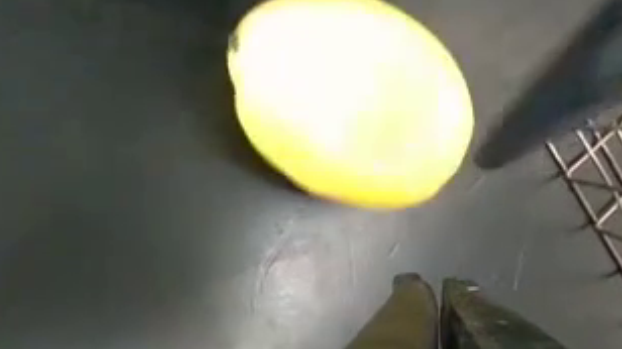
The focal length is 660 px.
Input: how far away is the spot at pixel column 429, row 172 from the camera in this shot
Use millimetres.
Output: The spot at pixel column 429, row 172 sits about 204 millimetres away.
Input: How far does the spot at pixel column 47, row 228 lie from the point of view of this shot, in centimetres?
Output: I'd estimate 22.4 centimetres.
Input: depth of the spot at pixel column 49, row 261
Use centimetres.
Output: Approximately 22.3 centimetres.
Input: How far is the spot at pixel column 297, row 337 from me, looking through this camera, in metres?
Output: The spot at pixel column 297, row 337 sits about 0.246 metres away.
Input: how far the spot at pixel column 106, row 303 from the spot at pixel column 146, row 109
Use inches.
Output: I'd say 2.7 inches.
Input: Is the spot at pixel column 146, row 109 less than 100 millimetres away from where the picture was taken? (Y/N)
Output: N.
